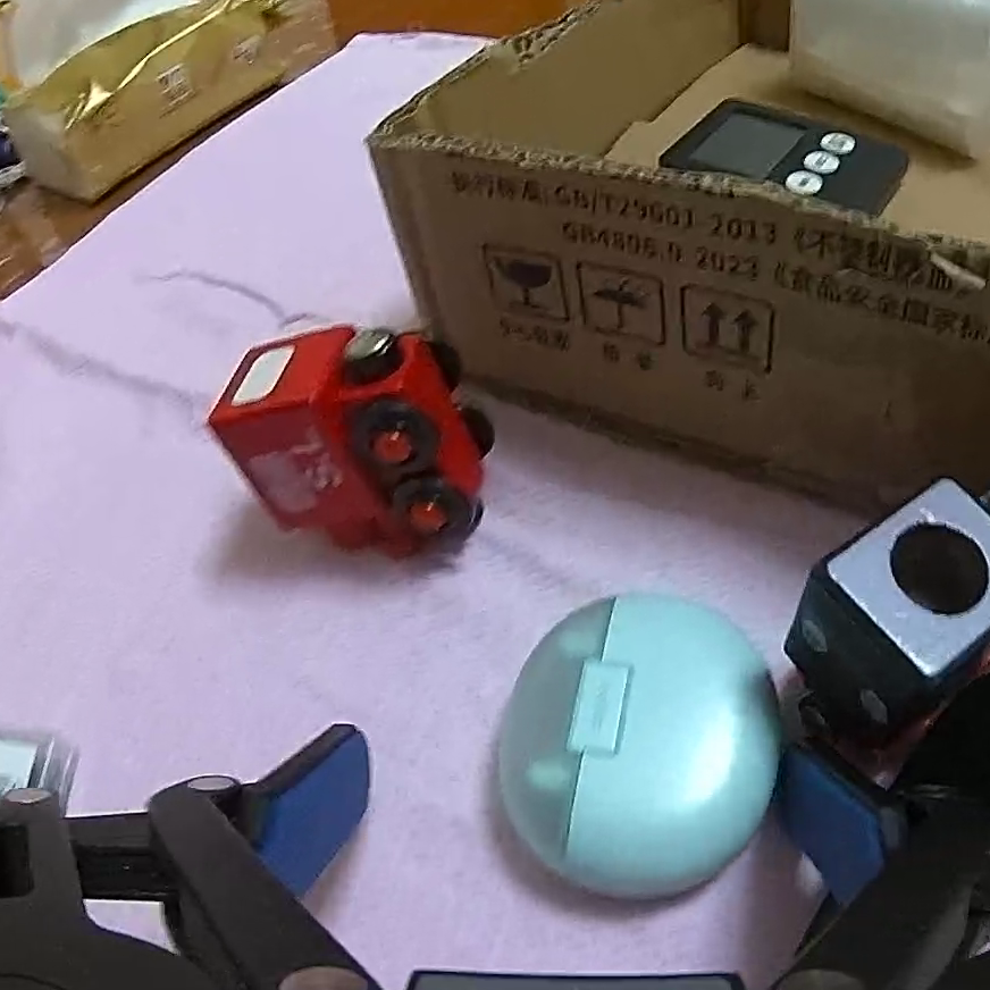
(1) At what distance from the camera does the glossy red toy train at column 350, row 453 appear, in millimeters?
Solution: That's 168 mm.
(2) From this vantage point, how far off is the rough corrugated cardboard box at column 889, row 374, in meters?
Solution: Close to 0.152 m.
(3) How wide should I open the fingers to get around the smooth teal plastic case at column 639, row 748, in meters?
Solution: Around 0.050 m, I'd say.
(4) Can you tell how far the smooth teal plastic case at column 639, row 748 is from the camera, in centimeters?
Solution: It's roughly 13.6 cm from the lens.
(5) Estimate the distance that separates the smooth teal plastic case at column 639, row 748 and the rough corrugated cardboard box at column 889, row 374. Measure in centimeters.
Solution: Best guess: 8.5 cm.
